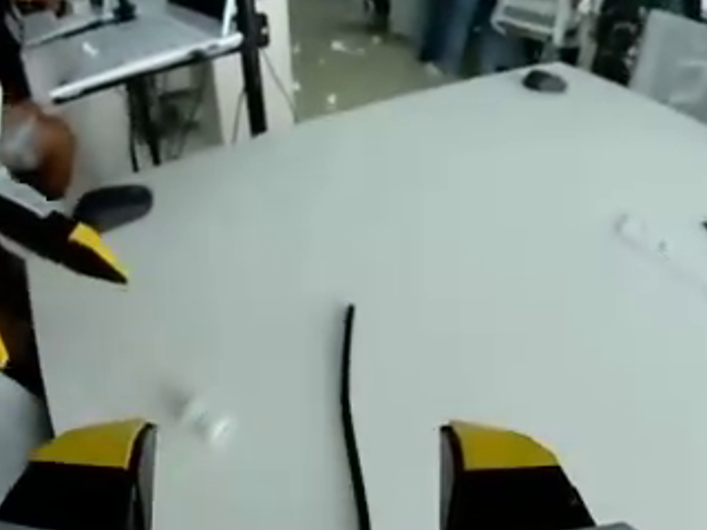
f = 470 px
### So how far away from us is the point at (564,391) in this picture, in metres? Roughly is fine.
0.33 metres.

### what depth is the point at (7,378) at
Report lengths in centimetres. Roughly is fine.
30 centimetres.

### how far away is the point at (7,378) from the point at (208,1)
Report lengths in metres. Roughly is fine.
0.56 metres.

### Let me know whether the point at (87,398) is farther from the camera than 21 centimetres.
Yes.

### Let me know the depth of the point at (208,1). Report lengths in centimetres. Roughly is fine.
57 centimetres.

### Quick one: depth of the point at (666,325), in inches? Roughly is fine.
15 inches.

